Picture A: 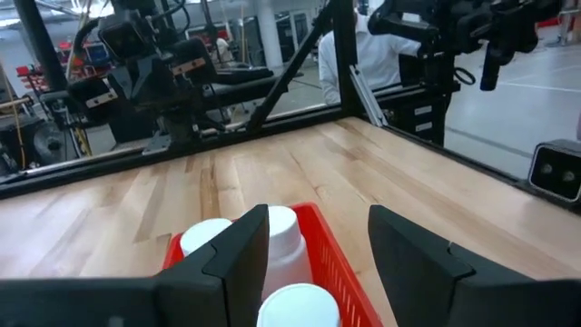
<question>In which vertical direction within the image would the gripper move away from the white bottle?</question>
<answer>up</answer>
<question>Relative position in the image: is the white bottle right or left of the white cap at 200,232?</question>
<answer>right</answer>
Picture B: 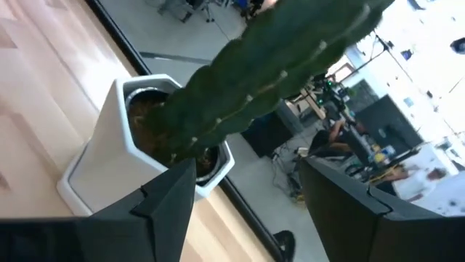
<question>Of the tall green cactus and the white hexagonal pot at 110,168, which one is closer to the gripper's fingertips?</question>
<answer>tall green cactus</answer>
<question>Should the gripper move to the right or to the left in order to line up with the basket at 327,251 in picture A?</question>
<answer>right</answer>
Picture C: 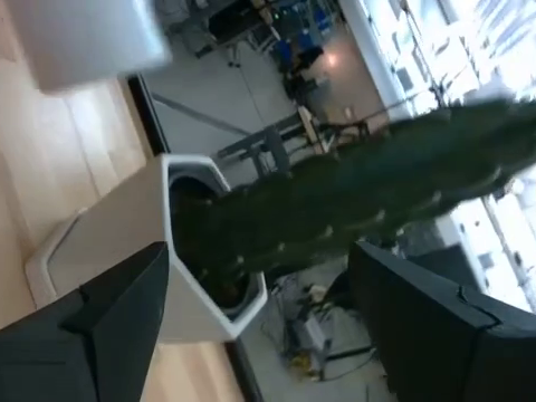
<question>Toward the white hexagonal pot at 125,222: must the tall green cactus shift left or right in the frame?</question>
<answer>left</answer>
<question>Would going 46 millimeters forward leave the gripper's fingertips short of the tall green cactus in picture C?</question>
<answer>Yes</answer>
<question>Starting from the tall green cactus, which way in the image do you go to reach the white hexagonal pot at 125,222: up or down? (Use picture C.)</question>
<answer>down</answer>
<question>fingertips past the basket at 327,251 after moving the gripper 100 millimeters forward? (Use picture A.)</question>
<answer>Yes</answer>
